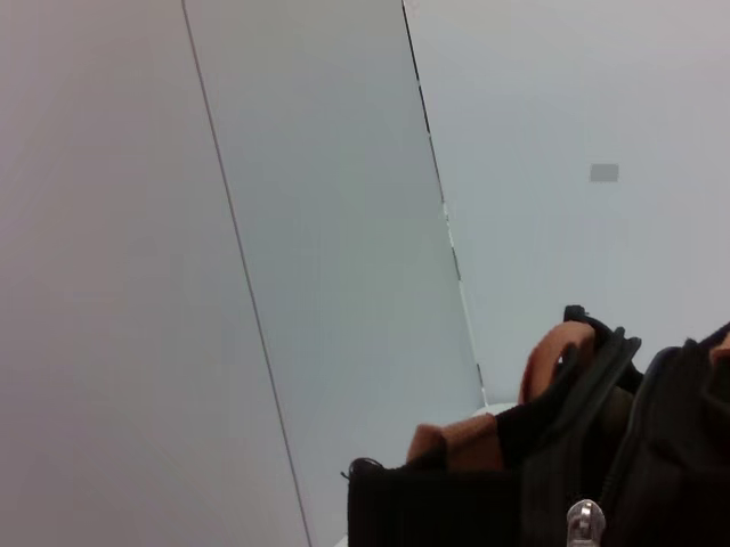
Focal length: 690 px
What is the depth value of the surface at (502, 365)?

0.909 m.

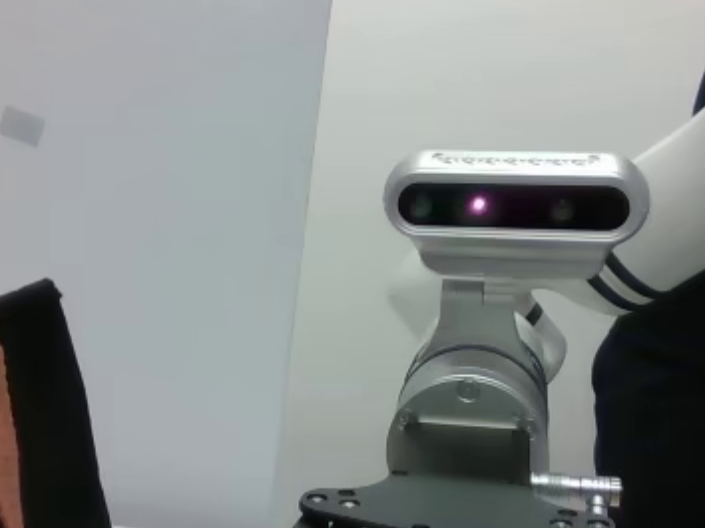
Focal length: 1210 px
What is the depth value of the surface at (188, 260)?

0.832 m.

